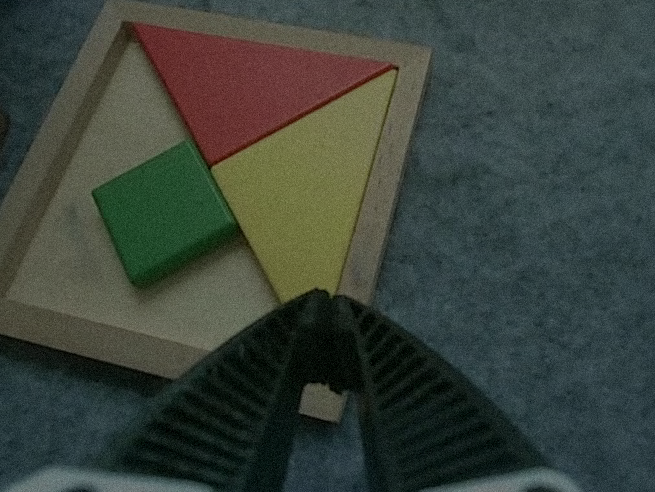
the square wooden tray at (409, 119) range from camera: 7 inches
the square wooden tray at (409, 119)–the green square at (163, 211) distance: 3 inches
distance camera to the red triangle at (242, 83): 8 inches
